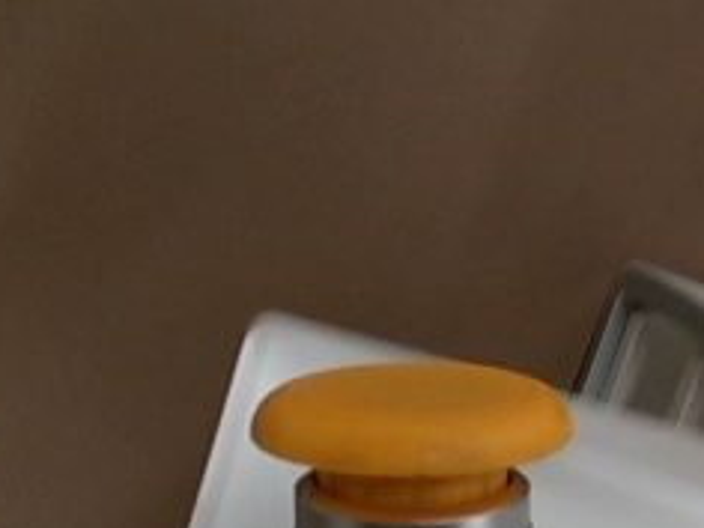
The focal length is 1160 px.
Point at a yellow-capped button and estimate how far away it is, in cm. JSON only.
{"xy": [407, 434], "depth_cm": 12.4}
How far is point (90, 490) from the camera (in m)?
0.451
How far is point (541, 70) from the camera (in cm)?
43.6
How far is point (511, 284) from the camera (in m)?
0.456
